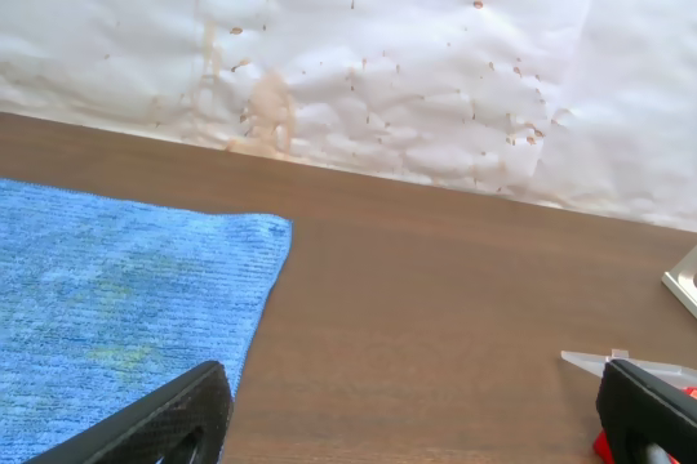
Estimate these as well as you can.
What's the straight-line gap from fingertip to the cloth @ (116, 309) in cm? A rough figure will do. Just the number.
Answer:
30
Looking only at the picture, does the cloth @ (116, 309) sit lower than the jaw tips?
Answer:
no
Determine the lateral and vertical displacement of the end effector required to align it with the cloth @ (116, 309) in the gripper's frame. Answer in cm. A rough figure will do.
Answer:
22 to the left, then 11 down
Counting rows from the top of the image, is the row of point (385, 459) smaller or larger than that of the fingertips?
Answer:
larger
